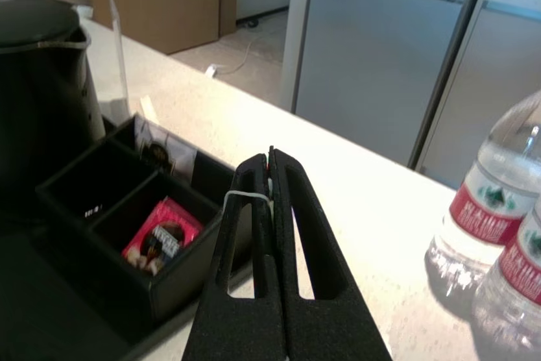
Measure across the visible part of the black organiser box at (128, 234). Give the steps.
Actual span ~ 17.0 cm
Edges: (74, 275), (223, 163)
Span in pixels = sqrt((223 - 74)**2 + (275 - 163)**2) = 186 px
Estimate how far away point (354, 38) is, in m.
1.55
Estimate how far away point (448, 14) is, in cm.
128.1
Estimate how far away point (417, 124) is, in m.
1.48
